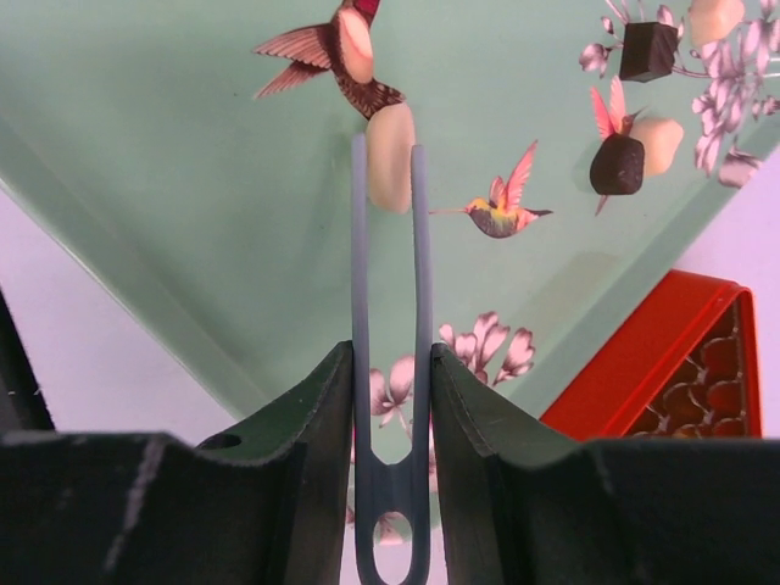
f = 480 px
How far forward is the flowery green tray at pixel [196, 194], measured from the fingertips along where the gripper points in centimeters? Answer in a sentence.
The forward offset of the flowery green tray from the gripper's fingertips along the tool axis is 4.3 cm.
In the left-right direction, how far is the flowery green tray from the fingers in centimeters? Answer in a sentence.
The side-to-side move that centers the gripper on the flowery green tray is 6.4 cm left.
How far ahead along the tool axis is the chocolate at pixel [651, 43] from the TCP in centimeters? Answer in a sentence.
For the fingertips to be even with the chocolate at pixel [651, 43], the arm must advance 16.7 cm.
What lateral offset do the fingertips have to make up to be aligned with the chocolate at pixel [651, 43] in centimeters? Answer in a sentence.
To line the gripper up with the chocolate at pixel [651, 43], it needs to move 13.0 cm right.
